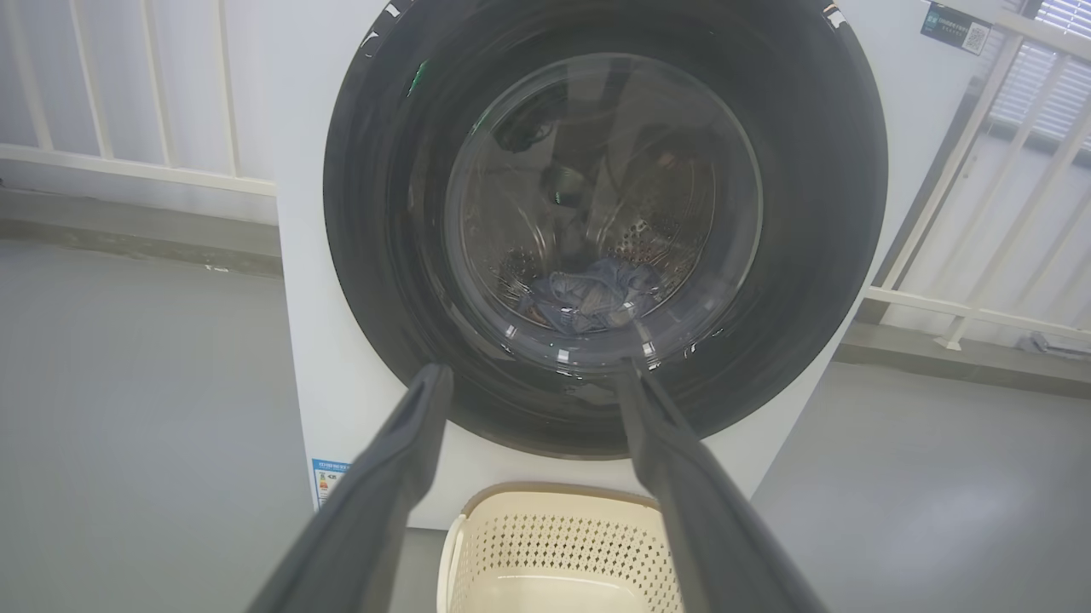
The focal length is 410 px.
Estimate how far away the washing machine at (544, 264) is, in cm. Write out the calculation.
Actual size ≈ 55.0 cm
Endpoints: (284, 264), (876, 264)
Size in the image = 876 - 284 = 592 px
Depth = focal length * actual size / size in the image = 410 * 55.0 / 592 = 38.1 cm
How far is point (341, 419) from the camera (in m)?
0.477
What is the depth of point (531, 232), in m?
0.428
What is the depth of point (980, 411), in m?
1.265
